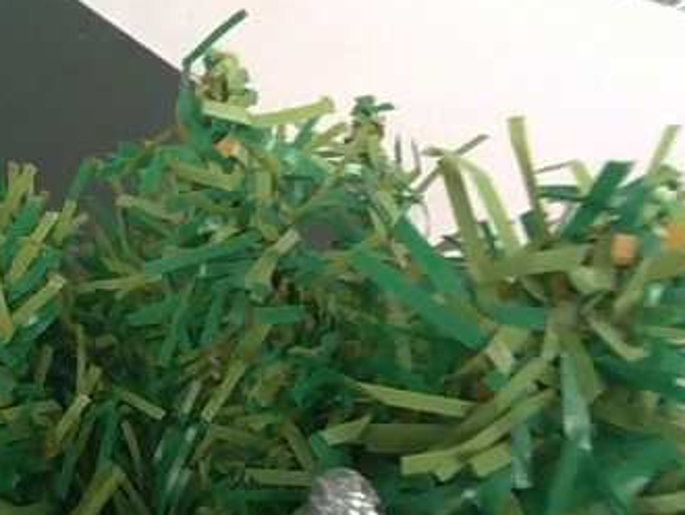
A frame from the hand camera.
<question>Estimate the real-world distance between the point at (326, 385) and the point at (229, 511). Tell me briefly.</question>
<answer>About 0.020 meters, straight-line.</answer>
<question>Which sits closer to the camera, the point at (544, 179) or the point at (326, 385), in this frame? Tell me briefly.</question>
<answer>The point at (326, 385) is closer.</answer>
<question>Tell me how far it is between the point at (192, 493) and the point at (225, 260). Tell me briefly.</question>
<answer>Just about 0.030 meters.</answer>
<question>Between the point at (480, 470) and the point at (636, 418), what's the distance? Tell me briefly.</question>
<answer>Straight line: 0.017 meters.</answer>
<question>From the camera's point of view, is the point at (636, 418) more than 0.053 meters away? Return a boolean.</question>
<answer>True</answer>
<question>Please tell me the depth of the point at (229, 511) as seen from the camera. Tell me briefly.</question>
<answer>Looks like 0.098 meters.</answer>
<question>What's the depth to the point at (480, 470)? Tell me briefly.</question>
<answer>Maybe 0.082 meters.</answer>
